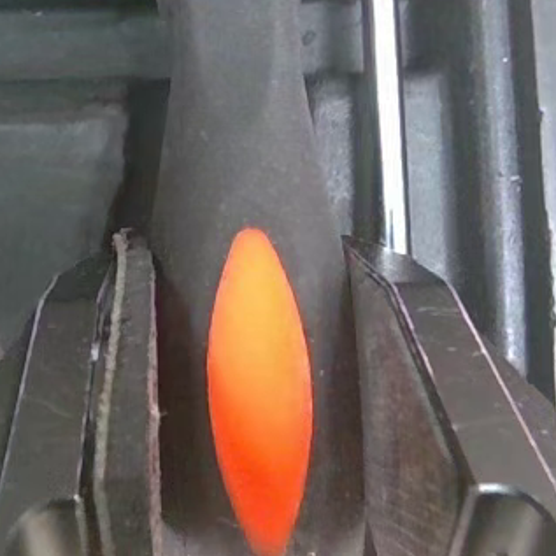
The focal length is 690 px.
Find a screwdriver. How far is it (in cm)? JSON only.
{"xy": [255, 344], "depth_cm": 7.8}
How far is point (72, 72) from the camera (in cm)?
11.6
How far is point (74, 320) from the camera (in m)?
0.07
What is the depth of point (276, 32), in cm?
8.7
